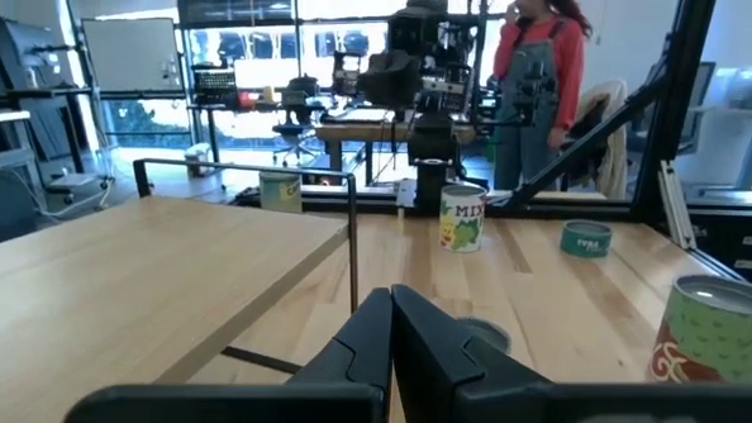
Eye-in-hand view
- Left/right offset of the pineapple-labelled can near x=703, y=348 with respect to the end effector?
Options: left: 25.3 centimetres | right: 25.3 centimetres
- right: 25.3 centimetres
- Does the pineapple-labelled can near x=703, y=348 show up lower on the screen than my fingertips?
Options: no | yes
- yes
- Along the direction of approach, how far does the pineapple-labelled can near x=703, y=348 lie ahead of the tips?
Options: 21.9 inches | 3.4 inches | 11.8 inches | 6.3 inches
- 6.3 inches
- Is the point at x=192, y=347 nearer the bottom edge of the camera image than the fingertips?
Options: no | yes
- yes
